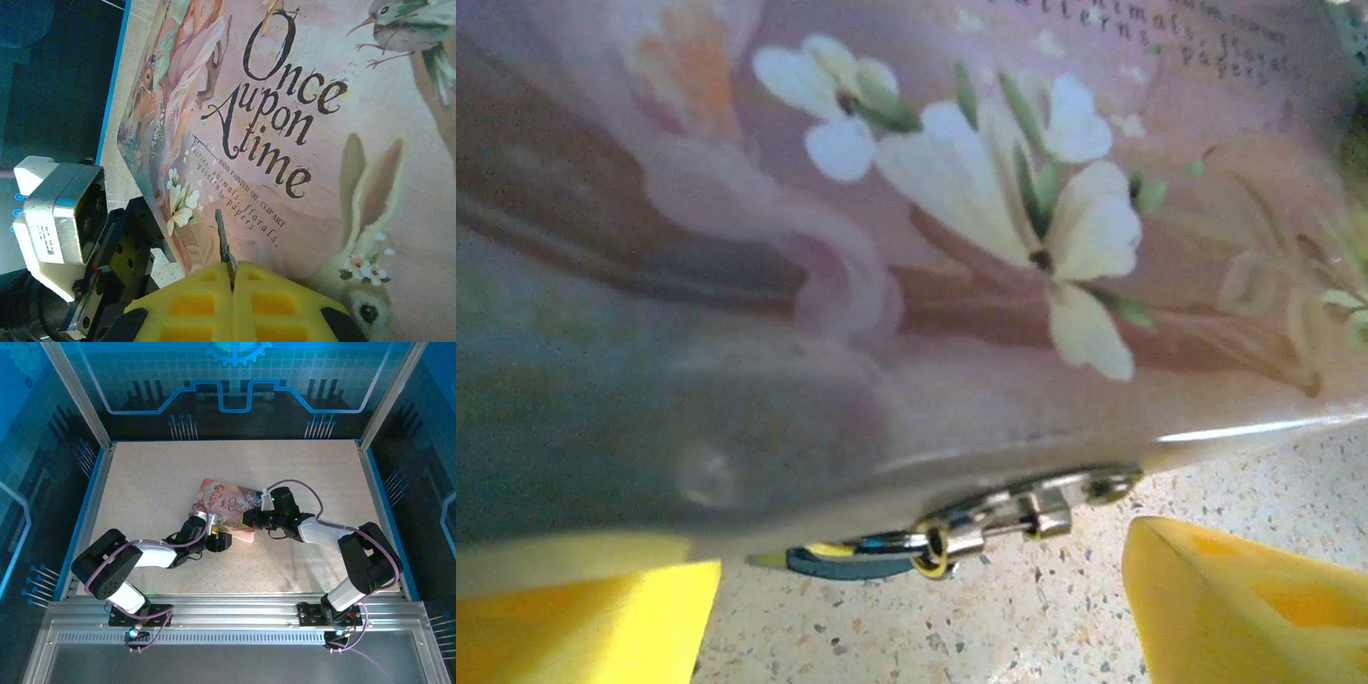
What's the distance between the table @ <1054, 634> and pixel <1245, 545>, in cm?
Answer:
roughly 6.8 cm
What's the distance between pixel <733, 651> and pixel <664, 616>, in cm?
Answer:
roughly 3.0 cm
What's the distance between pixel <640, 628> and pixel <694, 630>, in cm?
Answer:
roughly 1.8 cm
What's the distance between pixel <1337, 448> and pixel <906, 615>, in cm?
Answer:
roughly 18.5 cm
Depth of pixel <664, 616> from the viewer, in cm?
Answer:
Pixel <664, 616> sits about 7.6 cm away.
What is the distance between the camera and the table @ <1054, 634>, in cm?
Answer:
13.0 cm from the camera.
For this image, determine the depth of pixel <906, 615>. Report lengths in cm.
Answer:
Depth: 11.6 cm.
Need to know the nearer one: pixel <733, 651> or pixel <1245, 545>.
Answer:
It's pixel <1245, 545>.
